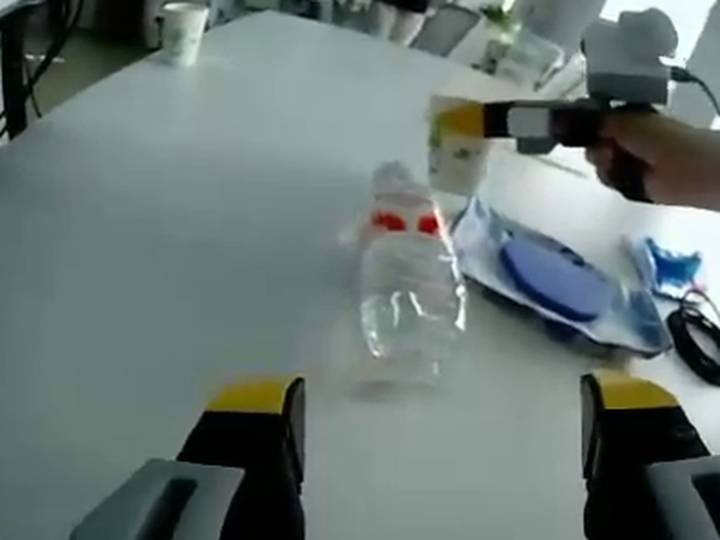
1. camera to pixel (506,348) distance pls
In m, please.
Looks like 0.239 metres.
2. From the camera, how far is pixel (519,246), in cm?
It's about 31.5 centimetres away.
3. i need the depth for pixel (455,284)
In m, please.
Looks like 0.199 metres.
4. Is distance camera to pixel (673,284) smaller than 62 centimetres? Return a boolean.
true
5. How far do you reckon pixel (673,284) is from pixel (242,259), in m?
They're about 0.459 metres apart.
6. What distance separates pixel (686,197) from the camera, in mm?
Roughly 201 millimetres from the viewpoint.
